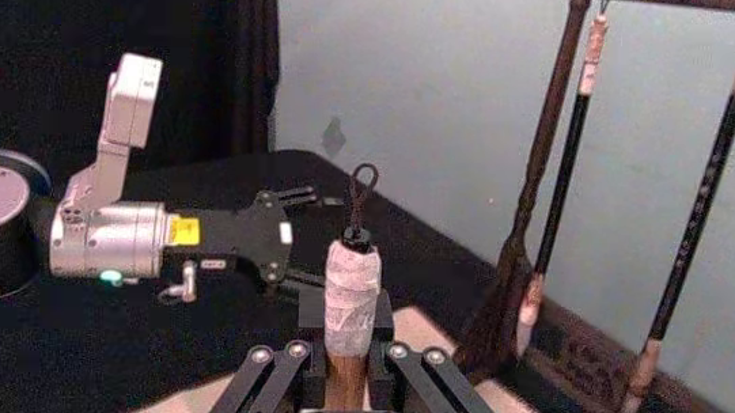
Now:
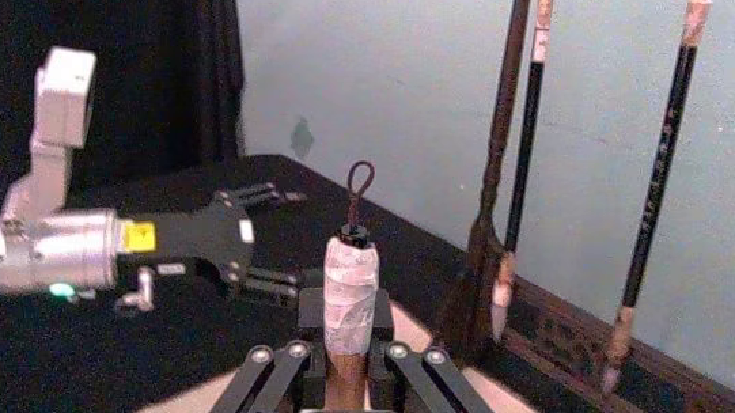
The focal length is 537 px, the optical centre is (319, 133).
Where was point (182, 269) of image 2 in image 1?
[223, 265]
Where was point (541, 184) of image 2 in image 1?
[573, 205]
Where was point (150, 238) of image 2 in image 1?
[194, 233]
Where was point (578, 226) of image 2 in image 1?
[607, 250]
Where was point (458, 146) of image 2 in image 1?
[492, 160]
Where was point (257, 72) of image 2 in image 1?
[294, 70]
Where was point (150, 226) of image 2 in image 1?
[195, 221]
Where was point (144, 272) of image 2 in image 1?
[189, 265]
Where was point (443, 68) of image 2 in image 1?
[483, 83]
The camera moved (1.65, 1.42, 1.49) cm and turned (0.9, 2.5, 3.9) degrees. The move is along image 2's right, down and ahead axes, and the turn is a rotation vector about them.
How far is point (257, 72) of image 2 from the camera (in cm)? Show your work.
Match in image 1: (294, 70)
Lens distortion: small
Corrected for the turn = (294, 70) rotated by (-0.9, -2.5, -3.9) degrees = (267, 81)
Parallax in x = 267 - 257 = 10 px
Pixels from centre = 267 - 319 = -52 px
Depth = (focal length × move right - pixels from centre × move ahead) / parallax = (537 × 1.65 - (-52) × 1.49) / 10 = (886.05 - (-77.48)) / 10 = 963.53 / 10 = 96.4 cm
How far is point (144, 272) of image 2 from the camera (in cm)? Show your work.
Match in image 1: (189, 265)
Lens distortion: small
Corrected for the turn = (189, 265) rotated by (-0.9, -2.5, -3.9) degrees = (173, 285)
Parallax in x = 173 - 144 = 29 px
Pixels from centre = 173 - 319 = -146 px
Depth = (focal length × move right - pixels from centre × move ahead) / parallax = (537 × 1.65 - (-146) × 1.49) / 29 = (886.05 - (-217.54)) / 29 = 1103.59 / 29 = 38.1 cm
